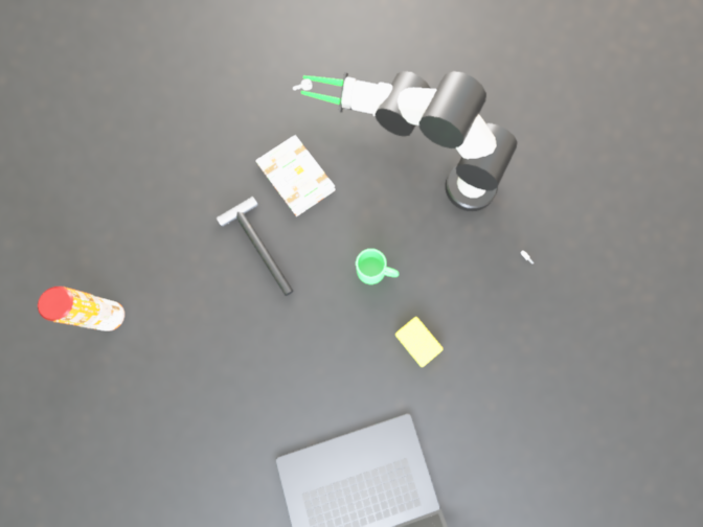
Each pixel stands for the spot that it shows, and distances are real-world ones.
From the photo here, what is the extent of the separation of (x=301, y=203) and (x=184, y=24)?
0.692 meters

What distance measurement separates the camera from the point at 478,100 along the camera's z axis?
972mm

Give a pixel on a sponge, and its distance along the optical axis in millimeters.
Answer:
(418, 342), 1164 millimeters

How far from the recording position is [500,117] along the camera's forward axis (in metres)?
1.333

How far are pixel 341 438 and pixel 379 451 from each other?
97 mm

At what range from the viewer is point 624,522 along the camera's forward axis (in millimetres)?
1077

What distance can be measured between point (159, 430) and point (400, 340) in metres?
0.631

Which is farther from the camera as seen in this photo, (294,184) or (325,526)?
(294,184)

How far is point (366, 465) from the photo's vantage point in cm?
112.2

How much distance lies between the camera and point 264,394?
1.182 meters

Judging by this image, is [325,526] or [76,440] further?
[76,440]

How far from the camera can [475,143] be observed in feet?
3.352

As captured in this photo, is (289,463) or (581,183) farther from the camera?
(581,183)

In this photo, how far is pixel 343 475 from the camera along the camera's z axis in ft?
3.672

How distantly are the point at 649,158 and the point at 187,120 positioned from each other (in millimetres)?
1334

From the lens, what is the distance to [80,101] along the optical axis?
1391 mm

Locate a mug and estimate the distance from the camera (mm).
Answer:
(372, 267), 1242 mm

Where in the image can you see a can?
[68, 306]

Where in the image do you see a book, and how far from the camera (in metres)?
(295, 175), 1.287 metres

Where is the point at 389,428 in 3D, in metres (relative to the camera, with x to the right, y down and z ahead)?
(0.096, 0.406, 1.139)

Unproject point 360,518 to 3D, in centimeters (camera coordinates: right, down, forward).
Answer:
(2.3, 60.1, 109.6)
